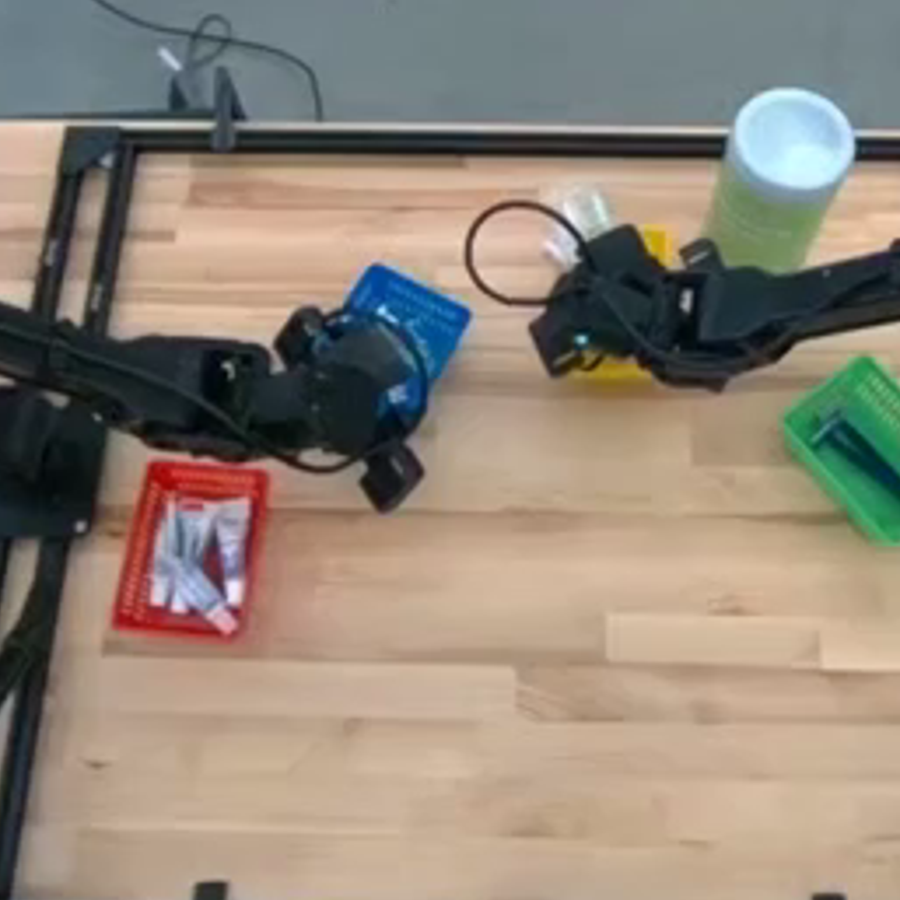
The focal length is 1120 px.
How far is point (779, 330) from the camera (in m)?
0.802
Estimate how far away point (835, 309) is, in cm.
76.1
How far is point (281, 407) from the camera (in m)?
0.780
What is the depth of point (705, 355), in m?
0.824
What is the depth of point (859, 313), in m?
0.757
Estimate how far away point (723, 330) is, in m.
0.814
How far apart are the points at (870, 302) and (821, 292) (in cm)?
4.1
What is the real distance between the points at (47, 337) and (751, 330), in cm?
48.1
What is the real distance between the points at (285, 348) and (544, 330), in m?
0.222
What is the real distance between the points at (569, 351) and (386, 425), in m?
0.178
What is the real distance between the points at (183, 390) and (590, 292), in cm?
30.3
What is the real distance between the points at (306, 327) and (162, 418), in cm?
18.8
